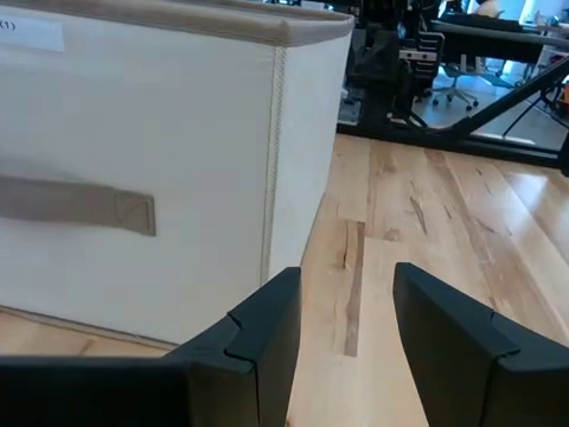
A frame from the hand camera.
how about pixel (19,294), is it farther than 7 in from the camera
Yes.
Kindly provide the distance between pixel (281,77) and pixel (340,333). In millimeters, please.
It's about 195 mm.
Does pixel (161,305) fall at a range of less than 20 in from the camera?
Yes.
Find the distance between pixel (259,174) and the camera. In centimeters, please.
Around 19.2 cm.
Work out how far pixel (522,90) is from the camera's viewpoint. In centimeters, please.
Close to 64.3 cm.
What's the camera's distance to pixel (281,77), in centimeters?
17.1 cm.
